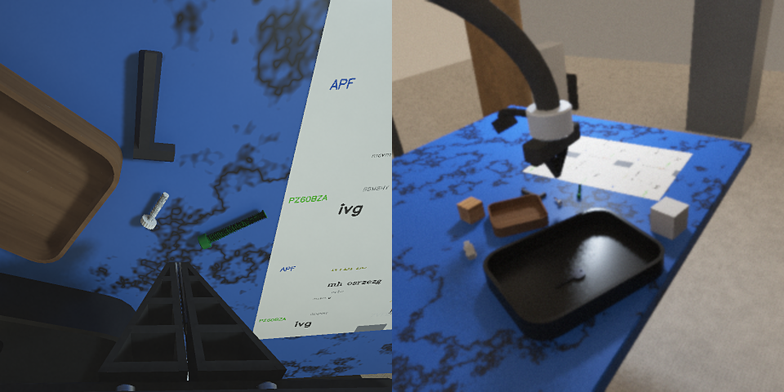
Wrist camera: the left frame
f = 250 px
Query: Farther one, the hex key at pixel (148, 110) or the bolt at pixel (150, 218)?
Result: Farther: the bolt
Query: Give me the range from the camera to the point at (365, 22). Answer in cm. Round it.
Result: I'd say 12cm.
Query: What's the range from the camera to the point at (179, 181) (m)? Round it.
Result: Roughly 0.14m from the viewpoint.
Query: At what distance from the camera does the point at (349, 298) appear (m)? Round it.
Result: It's roughly 0.23m from the lens.
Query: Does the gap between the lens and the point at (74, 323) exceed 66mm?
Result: yes
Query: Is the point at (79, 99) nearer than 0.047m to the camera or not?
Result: no
